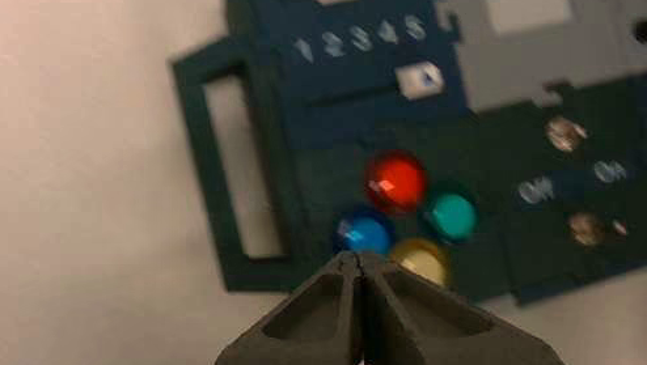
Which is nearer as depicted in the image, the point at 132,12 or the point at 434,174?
the point at 434,174

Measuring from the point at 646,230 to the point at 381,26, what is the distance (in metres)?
0.19

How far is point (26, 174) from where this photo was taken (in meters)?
0.34

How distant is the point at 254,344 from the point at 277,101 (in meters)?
0.21

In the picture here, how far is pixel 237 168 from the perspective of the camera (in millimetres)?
350

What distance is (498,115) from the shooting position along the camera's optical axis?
0.30 metres

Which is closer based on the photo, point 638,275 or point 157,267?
point 157,267

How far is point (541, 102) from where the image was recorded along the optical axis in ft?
1.01

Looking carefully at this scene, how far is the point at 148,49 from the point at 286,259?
16.5 cm

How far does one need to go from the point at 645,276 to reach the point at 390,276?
0.37 m

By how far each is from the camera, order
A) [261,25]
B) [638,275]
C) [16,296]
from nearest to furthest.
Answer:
[261,25] → [16,296] → [638,275]

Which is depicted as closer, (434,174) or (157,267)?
(434,174)

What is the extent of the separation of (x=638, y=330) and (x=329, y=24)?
0.32 metres

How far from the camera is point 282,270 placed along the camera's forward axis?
0.924ft

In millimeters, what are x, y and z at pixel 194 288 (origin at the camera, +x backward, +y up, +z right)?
(-357, -67, -81)

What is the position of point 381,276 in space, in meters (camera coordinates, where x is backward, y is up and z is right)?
(-0.116, -0.019, 0.012)

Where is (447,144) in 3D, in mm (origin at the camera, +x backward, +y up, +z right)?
(-298, 20, 65)

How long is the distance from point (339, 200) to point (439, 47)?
0.10m

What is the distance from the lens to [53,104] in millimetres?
341

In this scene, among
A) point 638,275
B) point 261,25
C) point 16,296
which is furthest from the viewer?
point 638,275

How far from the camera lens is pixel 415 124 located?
29.5 cm

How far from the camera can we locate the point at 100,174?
0.35 metres

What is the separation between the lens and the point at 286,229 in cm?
28.7
